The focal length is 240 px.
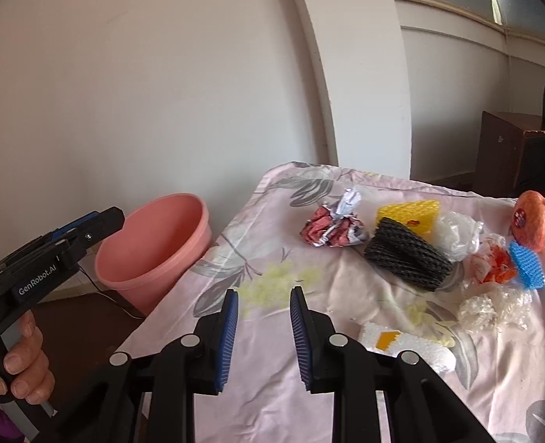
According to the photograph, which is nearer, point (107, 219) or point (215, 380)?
point (215, 380)

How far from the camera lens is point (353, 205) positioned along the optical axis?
0.296 meters

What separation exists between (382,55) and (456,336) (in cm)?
67.3

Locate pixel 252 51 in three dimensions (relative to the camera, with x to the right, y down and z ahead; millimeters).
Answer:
(-52, -491, 568)

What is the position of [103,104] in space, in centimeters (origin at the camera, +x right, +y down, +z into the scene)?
(-53.7, -38.7, 56.8)

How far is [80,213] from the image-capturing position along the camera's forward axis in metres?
0.774

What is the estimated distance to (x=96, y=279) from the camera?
38.84 inches

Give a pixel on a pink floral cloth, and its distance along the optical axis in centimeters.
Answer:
(282, 386), 17.1 centimeters

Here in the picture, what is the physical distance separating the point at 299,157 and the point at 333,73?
31.7cm

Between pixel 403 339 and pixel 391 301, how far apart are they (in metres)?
0.053

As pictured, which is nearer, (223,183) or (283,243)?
(283,243)

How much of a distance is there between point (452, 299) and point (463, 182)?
4.014 feet

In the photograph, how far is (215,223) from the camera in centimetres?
89.9

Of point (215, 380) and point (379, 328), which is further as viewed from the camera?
point (379, 328)

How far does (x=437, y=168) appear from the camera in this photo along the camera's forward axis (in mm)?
996

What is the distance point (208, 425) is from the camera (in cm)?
14.7

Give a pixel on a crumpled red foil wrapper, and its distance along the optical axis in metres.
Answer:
[331, 226], 0.287 metres

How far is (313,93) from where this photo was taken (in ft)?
2.171

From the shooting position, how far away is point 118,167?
2.315 ft

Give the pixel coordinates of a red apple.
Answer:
[536,220]

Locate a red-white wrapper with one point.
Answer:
(495, 267)

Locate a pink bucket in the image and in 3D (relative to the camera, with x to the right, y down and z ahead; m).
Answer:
(156, 249), at (-0.248, 0.059, 0.476)
